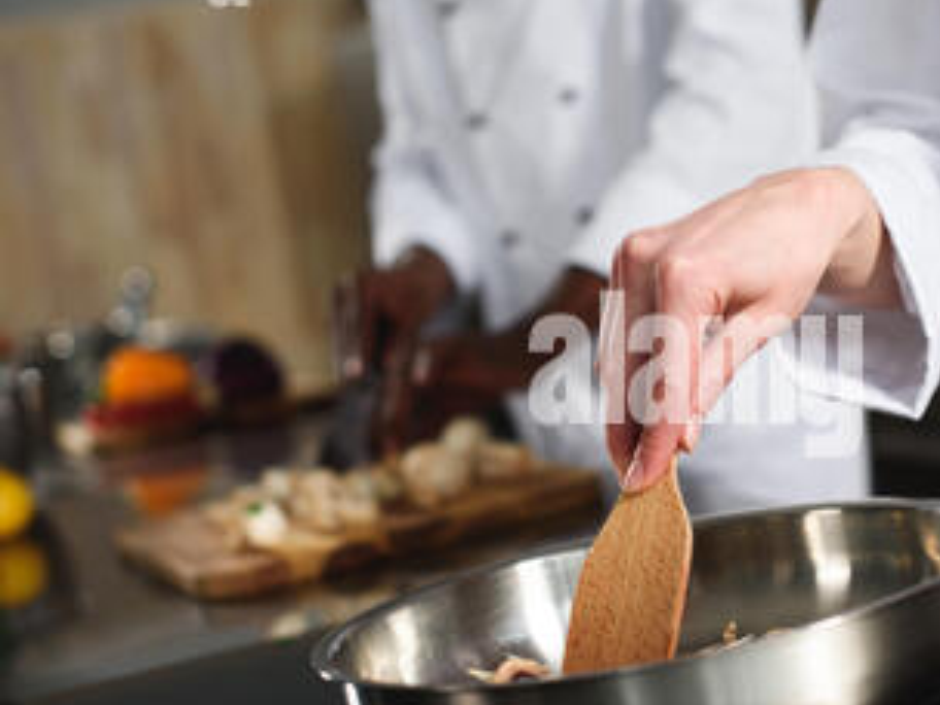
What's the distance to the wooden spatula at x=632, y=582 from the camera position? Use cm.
106.2cm.
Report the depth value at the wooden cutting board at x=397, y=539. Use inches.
65.5in.
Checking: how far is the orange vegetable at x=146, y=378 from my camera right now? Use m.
2.350m.
